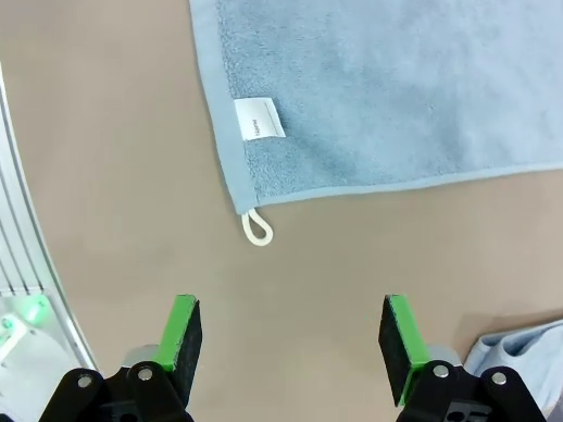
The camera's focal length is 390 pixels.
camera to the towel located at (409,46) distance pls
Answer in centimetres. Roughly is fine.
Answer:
26
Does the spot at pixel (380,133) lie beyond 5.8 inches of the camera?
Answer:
yes
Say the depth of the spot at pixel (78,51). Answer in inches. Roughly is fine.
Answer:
10
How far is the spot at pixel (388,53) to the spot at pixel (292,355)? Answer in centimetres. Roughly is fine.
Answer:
28
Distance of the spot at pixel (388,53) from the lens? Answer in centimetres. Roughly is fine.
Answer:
26
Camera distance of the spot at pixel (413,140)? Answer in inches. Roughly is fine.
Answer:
11
